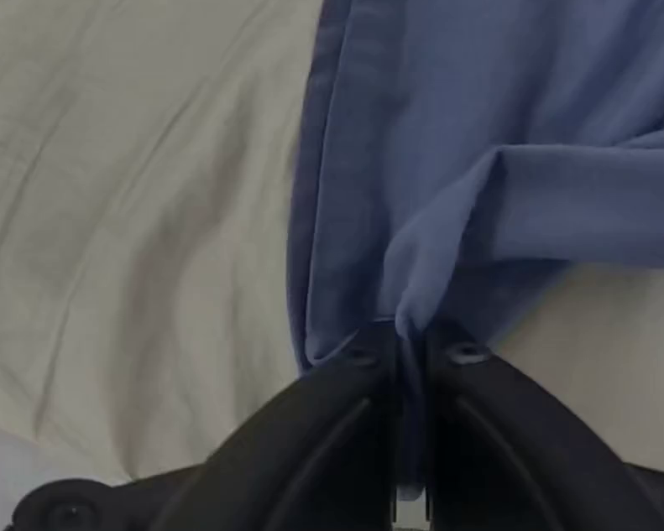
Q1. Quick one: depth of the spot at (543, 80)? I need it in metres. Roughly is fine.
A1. Approximately 0.13 m.

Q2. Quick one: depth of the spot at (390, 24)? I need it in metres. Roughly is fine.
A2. Approximately 0.15 m.

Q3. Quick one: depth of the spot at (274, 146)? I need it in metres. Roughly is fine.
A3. Approximately 0.15 m.

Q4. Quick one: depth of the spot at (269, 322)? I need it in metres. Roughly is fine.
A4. Approximately 0.13 m.

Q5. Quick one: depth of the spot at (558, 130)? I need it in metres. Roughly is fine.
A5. Approximately 0.13 m.

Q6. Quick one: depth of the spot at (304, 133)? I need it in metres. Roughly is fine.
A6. Approximately 0.14 m.

